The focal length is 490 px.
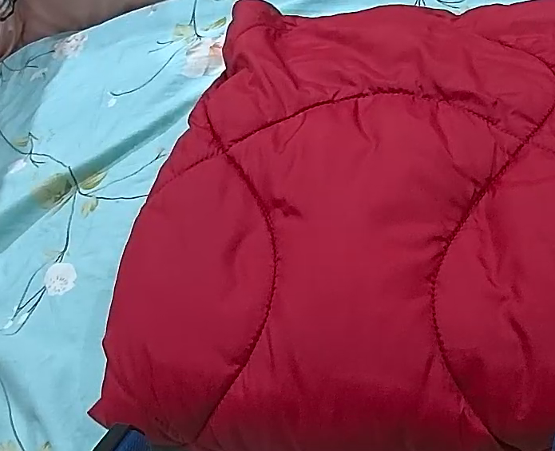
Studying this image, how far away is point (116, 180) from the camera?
0.409 metres

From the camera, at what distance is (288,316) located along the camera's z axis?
0.579ft

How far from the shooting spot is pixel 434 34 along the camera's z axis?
26.2 cm

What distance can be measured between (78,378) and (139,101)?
11.58 inches

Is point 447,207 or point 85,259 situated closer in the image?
point 447,207

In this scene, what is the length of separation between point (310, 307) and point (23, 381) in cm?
22.0

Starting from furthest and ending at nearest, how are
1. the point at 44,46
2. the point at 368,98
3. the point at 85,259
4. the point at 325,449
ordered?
the point at 44,46 → the point at 85,259 → the point at 368,98 → the point at 325,449

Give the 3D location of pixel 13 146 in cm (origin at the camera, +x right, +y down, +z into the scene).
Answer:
(-30.3, -9.5, 50.5)

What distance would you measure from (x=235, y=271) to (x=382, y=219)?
0.199 feet

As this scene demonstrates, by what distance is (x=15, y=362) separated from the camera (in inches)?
11.51

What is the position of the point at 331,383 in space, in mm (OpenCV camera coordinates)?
(17, 53, 161)

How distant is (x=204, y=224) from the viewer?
217 mm

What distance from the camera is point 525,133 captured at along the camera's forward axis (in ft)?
0.647

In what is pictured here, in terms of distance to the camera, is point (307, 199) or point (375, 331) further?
point (307, 199)

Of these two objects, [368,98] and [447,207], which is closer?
[447,207]

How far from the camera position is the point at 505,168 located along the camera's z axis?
18.9 centimetres

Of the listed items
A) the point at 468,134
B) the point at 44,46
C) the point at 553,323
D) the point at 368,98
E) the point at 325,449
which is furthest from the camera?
the point at 44,46

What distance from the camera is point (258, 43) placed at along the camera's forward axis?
0.288 m

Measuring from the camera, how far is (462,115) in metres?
0.210

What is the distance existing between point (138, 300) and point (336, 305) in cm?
8.9

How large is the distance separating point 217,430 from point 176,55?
42.6 centimetres

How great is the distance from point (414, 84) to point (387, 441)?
0.166 m

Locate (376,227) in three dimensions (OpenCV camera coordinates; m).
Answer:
(0.037, 0.000, 0.186)
